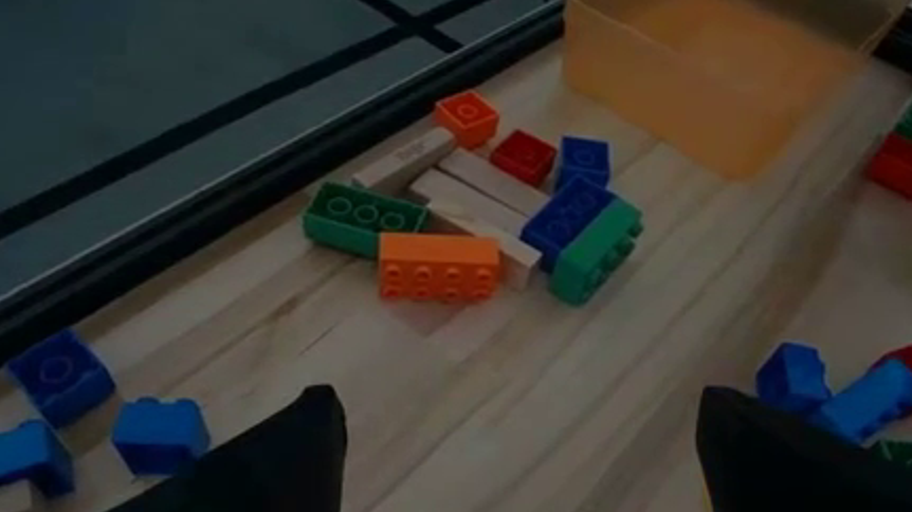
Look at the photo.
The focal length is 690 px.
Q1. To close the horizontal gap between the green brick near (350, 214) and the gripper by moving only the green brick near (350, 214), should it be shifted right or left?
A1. right

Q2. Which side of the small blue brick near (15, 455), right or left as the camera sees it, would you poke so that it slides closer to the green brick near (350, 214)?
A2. left

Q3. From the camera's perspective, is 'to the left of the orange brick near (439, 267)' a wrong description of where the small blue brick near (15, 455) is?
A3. no

